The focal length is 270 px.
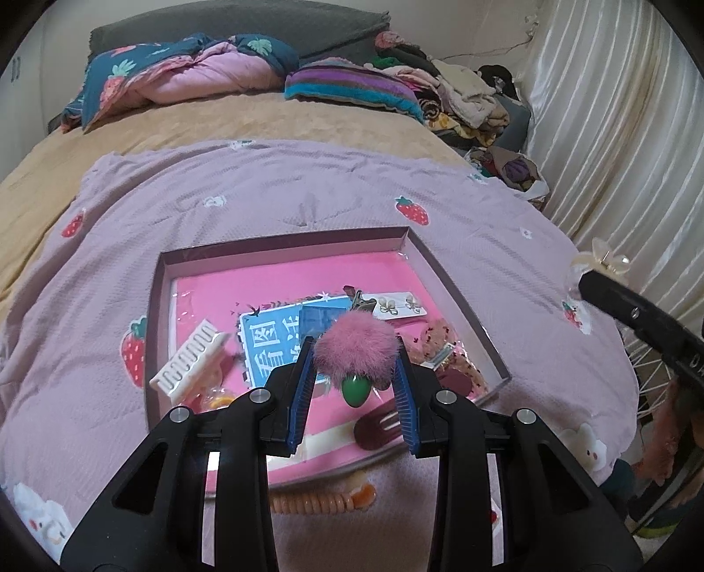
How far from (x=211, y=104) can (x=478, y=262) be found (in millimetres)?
1015

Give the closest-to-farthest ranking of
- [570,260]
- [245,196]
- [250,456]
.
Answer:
[250,456], [245,196], [570,260]

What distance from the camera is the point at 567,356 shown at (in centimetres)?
29.4

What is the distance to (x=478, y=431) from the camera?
60 mm

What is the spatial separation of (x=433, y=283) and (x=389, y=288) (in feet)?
0.178

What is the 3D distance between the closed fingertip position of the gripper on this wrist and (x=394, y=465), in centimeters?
13.0

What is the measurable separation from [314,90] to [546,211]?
1.515 m

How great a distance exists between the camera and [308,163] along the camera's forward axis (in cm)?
47.2

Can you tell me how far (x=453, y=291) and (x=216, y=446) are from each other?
277mm

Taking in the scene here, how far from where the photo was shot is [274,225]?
336 mm

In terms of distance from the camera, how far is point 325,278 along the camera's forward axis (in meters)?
0.302

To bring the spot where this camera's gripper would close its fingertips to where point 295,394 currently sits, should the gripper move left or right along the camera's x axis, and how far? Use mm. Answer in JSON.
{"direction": "left", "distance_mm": 18}

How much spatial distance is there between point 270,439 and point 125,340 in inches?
9.09

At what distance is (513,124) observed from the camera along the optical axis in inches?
54.44

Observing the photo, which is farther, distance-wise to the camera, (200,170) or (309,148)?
(309,148)

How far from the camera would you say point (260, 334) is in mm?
236

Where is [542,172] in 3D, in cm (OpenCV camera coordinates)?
(128.5, -72.9, 138.6)

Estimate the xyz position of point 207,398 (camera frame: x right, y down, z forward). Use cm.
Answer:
(-11.4, 9.3, 17.8)

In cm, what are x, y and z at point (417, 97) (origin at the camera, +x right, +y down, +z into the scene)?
(38.4, -106.5, 128.5)

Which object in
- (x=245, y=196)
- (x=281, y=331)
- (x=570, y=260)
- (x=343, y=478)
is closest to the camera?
(x=343, y=478)

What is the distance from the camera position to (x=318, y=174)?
453 millimetres

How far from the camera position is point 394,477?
17.4cm

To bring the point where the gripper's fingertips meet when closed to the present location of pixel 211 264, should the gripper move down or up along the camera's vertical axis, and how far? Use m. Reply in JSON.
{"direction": "up", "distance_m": 0.052}

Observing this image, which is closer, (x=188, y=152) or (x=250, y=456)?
(x=250, y=456)

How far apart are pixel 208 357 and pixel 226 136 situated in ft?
1.891

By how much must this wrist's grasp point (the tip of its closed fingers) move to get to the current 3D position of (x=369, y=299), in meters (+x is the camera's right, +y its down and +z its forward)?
(0.019, -0.015, 0.149)
